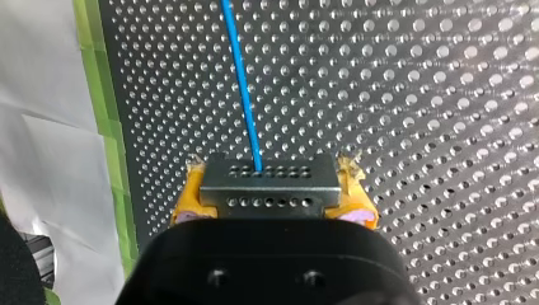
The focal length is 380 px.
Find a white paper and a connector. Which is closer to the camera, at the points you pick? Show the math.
White paper: at (45, 158), depth ≈ 65.8 cm
Connector: at (268, 197), depth ≈ 11.8 cm
Compare the depths: 11.8 < 65.8
Closer to the camera: connector
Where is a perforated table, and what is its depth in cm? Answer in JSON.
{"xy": [413, 95], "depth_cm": 32.6}
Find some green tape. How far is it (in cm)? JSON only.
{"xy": [104, 95], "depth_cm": 52.2}
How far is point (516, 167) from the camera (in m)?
0.305
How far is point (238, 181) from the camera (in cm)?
12.0
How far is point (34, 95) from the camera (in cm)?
60.6
